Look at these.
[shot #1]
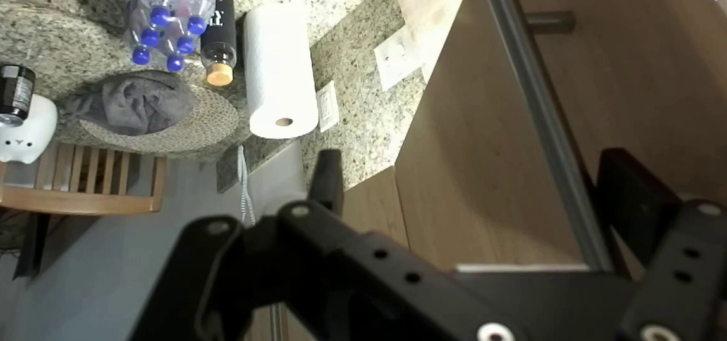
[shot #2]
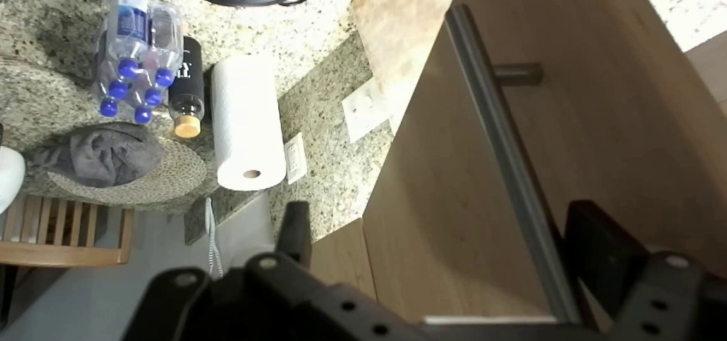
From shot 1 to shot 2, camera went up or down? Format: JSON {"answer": "up"}
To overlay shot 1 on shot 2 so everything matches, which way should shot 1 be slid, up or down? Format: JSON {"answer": "down"}
